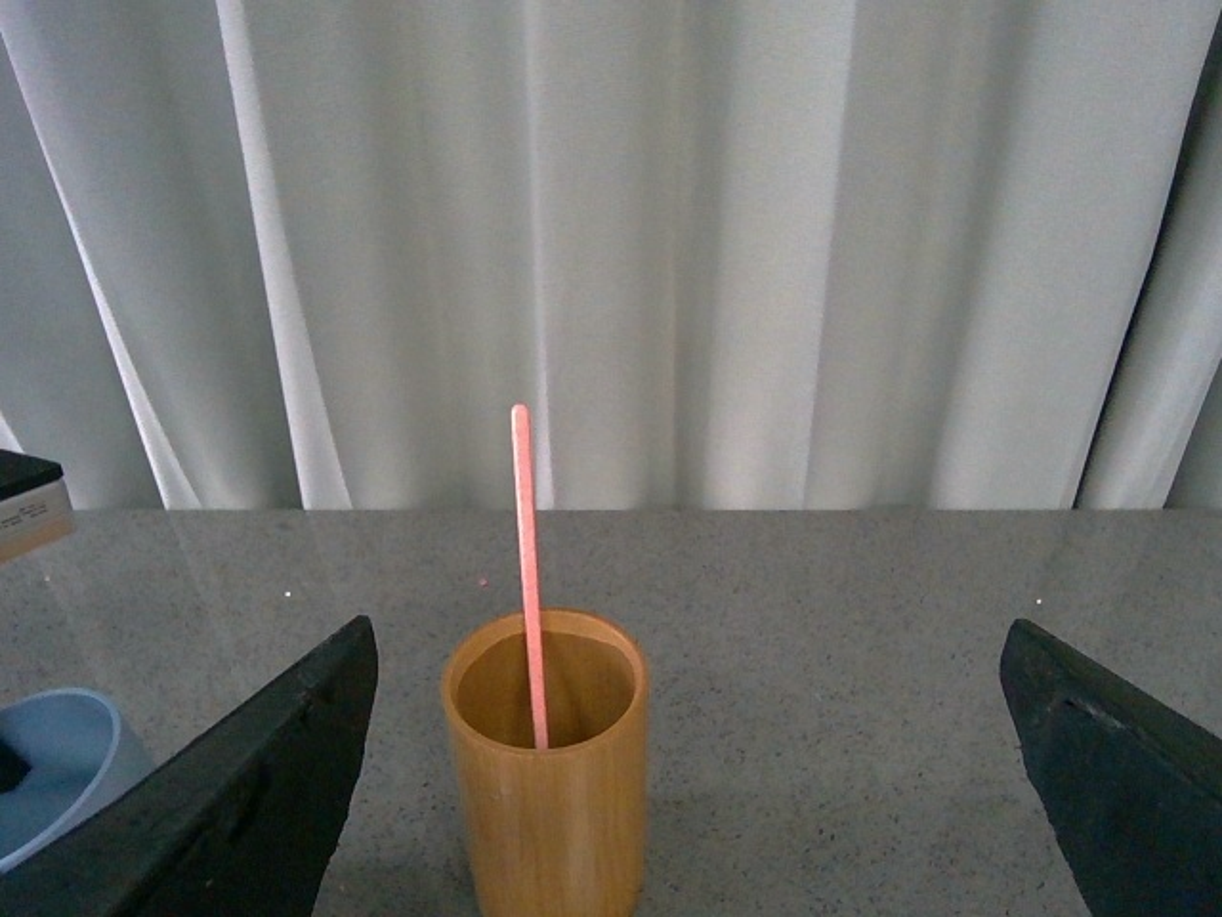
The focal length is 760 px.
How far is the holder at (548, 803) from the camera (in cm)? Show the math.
Physical size ≈ 7.3 cm
Edges: (455, 763), (644, 763)
Size in pixels = 644 - 455 = 189 px
Depth = focal length × physical size / size in pixels = 760 × 7.3 / 189 = 29.4 cm
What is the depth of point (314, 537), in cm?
61.5
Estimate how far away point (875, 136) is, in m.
0.487
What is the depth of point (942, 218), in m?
0.534
